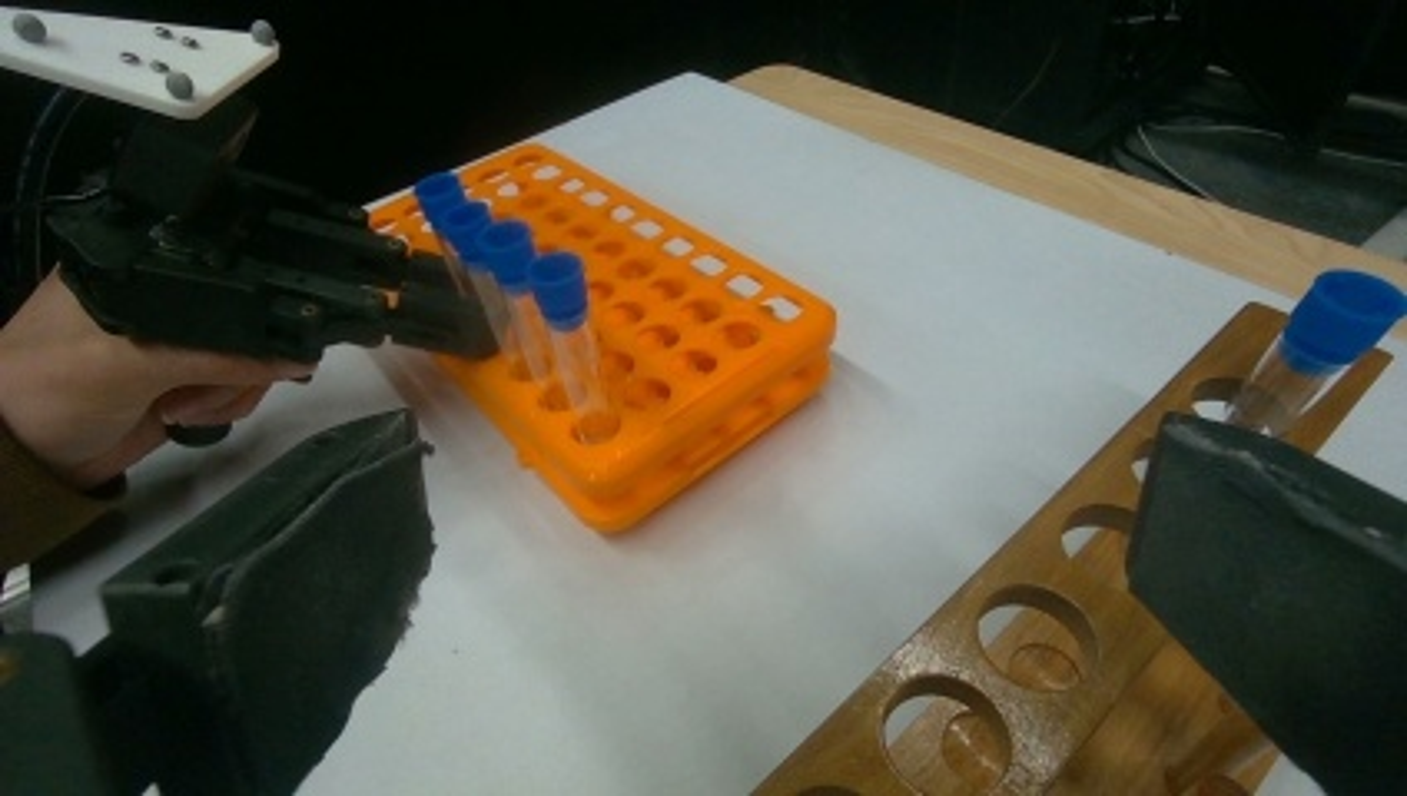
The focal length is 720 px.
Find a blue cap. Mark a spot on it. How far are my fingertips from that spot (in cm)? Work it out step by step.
Where the fingertips would meet: at (759, 439), depth ≈ 11.2 cm
Blue cap: at (1352, 306), depth ≈ 14.7 cm
Ahead = object depth − fingertip depth = 14.7 − 11.2 = 3.5 cm
Right of the fingertips ≈ 12.5 cm
Down from the fingertips ≈ -2.5 cm
Total distance = √(ahead² + right² + down²) = √(3.5² + 12.5² + (-2.5)²) = 13.2 cm
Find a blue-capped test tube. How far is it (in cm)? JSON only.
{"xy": [506, 240], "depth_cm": 22.1}
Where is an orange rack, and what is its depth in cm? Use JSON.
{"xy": [715, 333], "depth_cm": 28.1}
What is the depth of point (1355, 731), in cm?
6.1
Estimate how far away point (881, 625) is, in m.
0.24
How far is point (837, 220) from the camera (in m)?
0.42
